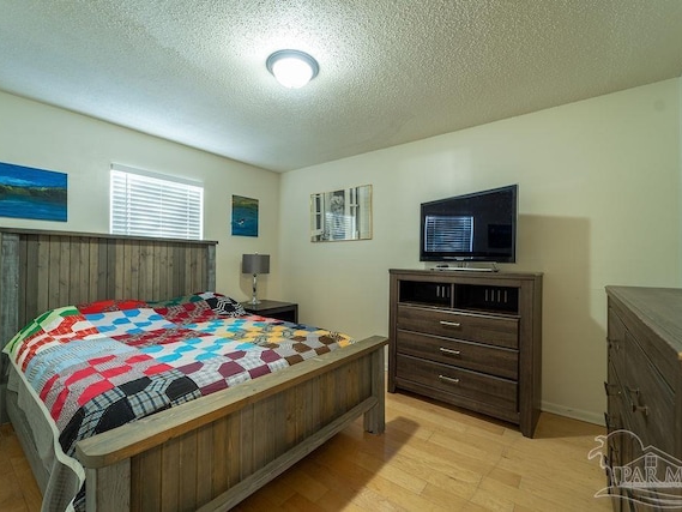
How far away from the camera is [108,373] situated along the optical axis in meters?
1.35

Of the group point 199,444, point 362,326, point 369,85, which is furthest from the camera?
point 362,326

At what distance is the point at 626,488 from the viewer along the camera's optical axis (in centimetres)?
101

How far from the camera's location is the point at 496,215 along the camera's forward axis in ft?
7.67

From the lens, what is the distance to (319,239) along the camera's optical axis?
3889mm

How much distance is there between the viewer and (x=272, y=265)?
426 cm

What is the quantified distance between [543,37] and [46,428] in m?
3.09

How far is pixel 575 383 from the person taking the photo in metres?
2.34

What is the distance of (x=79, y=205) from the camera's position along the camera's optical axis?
2631mm

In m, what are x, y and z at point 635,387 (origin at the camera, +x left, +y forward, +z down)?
(-0.89, 0.94, 0.40)

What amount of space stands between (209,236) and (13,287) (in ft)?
5.38

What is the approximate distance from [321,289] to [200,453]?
2.71 meters

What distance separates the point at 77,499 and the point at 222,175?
3.27 meters

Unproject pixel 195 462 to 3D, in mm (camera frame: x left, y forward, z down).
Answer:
(559, 1180, 793)

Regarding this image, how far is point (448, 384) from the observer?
8.00 ft

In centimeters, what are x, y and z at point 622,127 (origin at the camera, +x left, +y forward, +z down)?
(-200, 220, -91)

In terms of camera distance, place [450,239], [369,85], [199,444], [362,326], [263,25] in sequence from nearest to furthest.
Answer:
[199,444] → [263,25] → [369,85] → [450,239] → [362,326]

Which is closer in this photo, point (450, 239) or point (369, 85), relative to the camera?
point (369, 85)

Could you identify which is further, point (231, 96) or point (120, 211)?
point (120, 211)

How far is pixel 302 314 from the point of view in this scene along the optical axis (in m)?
4.06

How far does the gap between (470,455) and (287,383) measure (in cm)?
129

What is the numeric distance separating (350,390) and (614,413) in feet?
4.28
